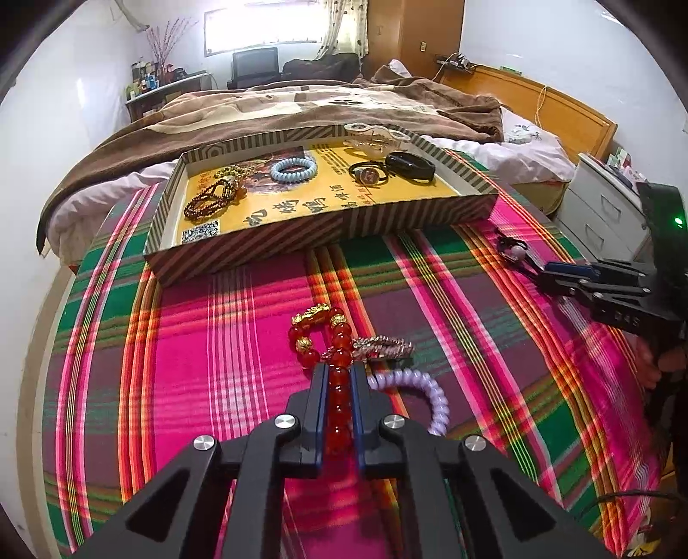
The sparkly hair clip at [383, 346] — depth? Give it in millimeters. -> Approx. 145 millimeters
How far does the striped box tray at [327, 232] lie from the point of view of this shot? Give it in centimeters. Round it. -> Approx. 19 centimeters
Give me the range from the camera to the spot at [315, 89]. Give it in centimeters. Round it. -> Approx. 126 centimeters
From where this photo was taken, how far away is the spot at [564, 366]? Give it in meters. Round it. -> Approx. 0.14 meters
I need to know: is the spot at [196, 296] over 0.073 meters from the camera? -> Yes
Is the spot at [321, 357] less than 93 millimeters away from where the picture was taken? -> No
